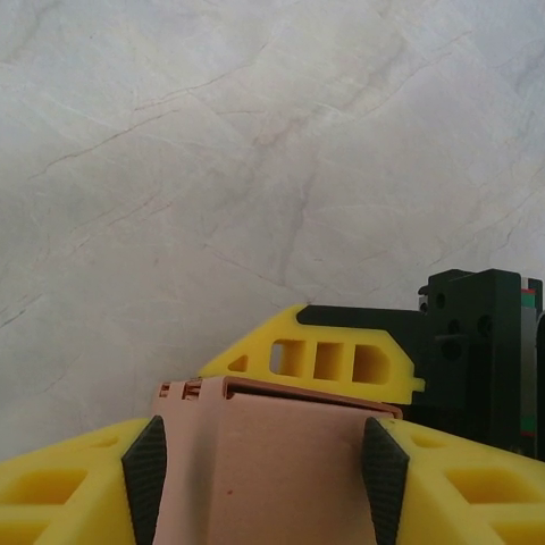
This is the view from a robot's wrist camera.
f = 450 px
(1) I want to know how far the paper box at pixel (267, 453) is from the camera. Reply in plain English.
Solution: Looks like 8.8 cm.
